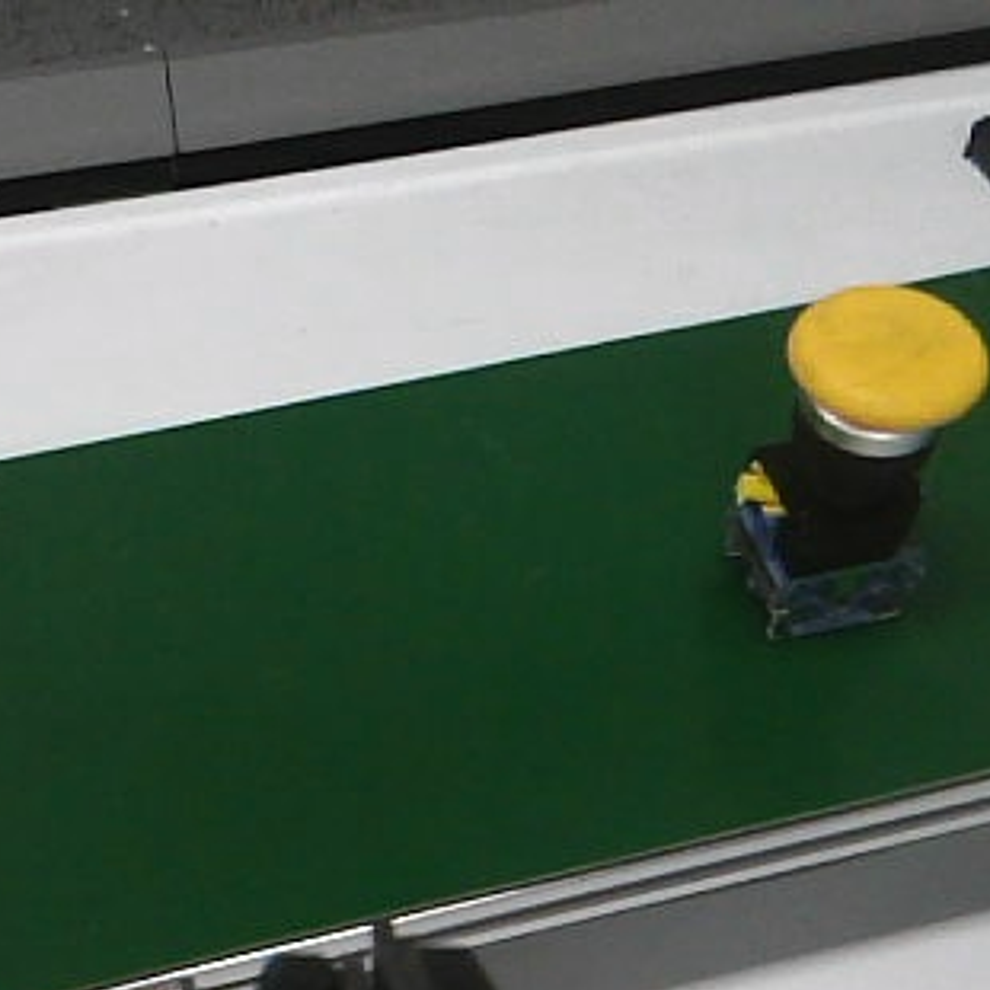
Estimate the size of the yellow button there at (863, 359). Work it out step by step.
Actual size ≈ 3.7 cm
Edge pixels: (790, 359), (988, 359)
Size in pixels = 988 − 790 = 198 px
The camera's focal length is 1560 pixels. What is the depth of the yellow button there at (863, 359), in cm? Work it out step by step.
Depth = focal length × actual size ÷ size in pixels = 1560 × 3.7 ÷ 198 = 29.2 cm
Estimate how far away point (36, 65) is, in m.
0.517
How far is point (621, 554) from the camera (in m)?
0.376
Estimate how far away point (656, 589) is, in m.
0.369
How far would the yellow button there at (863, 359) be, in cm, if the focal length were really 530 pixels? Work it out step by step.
Depth = focal length × actual size ÷ size in pixels = 530 × 3.7 ÷ 198 = 9.9 cm
